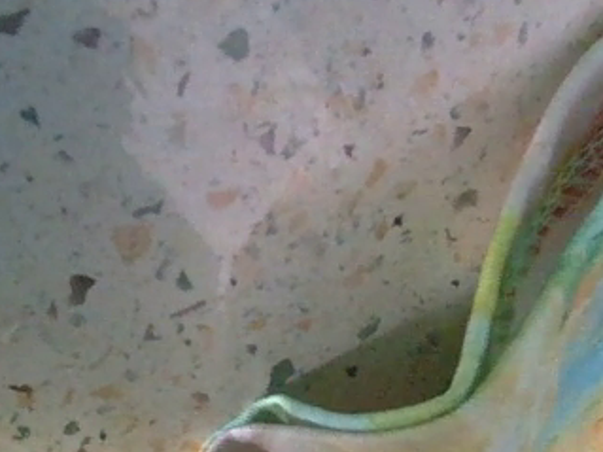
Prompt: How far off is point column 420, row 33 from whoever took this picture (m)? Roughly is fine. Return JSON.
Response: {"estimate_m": 0.07}

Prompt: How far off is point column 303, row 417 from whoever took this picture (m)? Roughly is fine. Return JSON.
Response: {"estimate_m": 0.08}

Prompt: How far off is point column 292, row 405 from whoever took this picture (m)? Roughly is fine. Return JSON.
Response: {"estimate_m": 0.09}

